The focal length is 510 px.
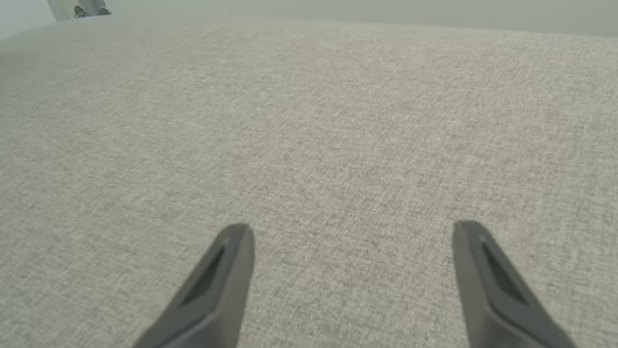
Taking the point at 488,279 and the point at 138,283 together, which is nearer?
the point at 488,279

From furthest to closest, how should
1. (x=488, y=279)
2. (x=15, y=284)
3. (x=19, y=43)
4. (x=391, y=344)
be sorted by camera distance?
(x=19, y=43) → (x=15, y=284) → (x=391, y=344) → (x=488, y=279)

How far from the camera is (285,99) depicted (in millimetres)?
267

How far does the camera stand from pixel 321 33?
1.168 ft

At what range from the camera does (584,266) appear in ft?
0.473

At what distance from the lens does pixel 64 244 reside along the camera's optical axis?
198 mm

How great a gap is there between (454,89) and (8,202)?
0.214 metres

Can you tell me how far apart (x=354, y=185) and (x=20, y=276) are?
0.420 feet

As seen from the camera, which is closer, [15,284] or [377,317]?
[377,317]

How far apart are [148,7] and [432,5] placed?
57.7 centimetres

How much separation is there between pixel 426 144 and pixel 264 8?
0.701 metres

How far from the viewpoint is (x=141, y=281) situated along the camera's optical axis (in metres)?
0.173

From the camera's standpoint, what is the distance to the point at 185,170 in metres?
0.225

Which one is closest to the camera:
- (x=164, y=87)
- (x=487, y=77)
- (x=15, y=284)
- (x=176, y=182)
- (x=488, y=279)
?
(x=488, y=279)

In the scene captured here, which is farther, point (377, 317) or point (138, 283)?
point (138, 283)

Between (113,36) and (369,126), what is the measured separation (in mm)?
288

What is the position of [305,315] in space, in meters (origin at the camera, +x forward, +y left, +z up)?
(0.148, 0.001, -0.042)

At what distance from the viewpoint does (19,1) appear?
0.894 meters

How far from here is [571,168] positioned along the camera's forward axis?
0.597 feet

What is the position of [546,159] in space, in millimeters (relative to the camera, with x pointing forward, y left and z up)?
(188, -91, 6)

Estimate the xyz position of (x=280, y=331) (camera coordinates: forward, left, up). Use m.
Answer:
(0.146, 0.008, -0.046)

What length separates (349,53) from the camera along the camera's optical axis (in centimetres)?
31.2

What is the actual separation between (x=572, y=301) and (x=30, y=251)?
0.192m
